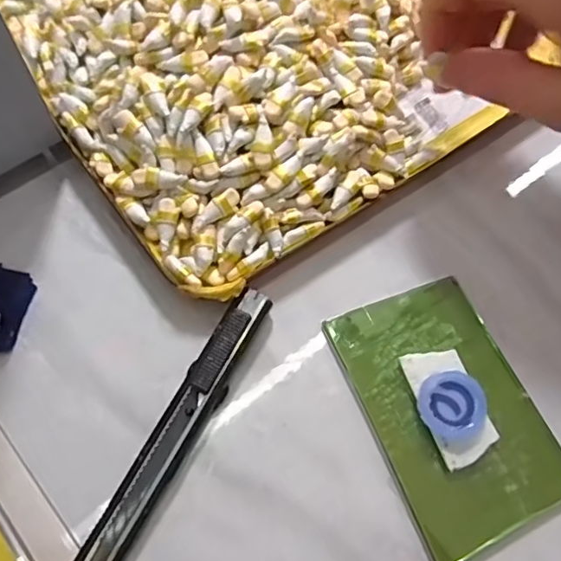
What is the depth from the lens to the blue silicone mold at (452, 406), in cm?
21.8
